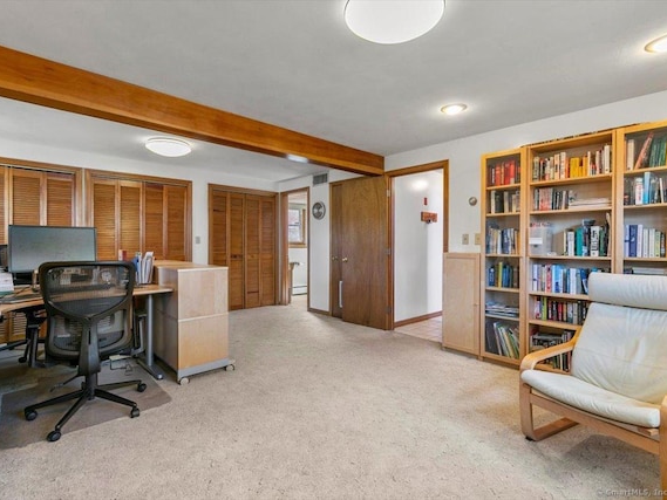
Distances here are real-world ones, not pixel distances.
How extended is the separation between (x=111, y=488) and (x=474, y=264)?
3184 millimetres

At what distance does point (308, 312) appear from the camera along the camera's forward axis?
5.59 meters

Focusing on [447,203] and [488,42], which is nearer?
[488,42]

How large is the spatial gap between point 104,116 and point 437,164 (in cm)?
319

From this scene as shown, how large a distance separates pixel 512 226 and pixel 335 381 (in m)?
2.23

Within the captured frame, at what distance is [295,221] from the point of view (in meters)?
7.87

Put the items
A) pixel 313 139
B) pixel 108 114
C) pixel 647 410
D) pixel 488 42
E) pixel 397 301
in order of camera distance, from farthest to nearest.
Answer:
pixel 397 301 → pixel 313 139 → pixel 108 114 → pixel 488 42 → pixel 647 410

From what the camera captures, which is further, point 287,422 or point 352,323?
point 352,323

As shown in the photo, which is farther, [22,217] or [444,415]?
[22,217]

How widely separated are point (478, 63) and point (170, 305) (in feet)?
9.65

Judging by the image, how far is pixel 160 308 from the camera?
3123 mm

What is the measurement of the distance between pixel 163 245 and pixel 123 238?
0.51 metres

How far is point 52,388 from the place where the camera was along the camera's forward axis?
2584mm

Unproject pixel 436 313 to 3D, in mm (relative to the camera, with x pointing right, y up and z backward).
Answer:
(1596, -983, -5297)

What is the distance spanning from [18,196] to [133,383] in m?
2.95

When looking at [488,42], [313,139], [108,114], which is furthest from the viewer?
[313,139]

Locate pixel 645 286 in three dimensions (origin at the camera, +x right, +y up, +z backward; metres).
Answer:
(1.85, -0.22, -2.05)

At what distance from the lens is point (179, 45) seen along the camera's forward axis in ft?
6.32

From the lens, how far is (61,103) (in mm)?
2126

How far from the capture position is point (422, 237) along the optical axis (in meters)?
4.96

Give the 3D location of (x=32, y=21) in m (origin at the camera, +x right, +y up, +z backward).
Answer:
(-1.55, 1.18, -1.71)

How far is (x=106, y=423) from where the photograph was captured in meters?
2.09

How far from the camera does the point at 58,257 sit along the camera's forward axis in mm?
2773
